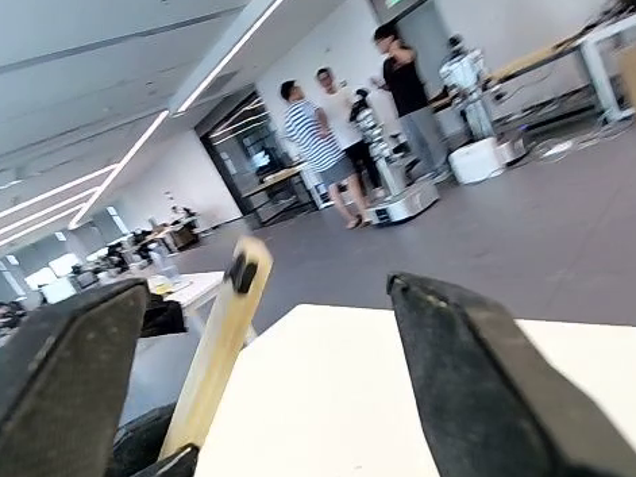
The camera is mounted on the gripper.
Looking at point column 481, row 335 and point column 408, row 299, what sits nearer the lens is point column 481, row 335.
How much farther point column 139, row 299 is than point column 517, row 381 from the camera: 2.6 cm.
From point column 412, row 292 to point column 517, row 381 it is 2.9 cm.
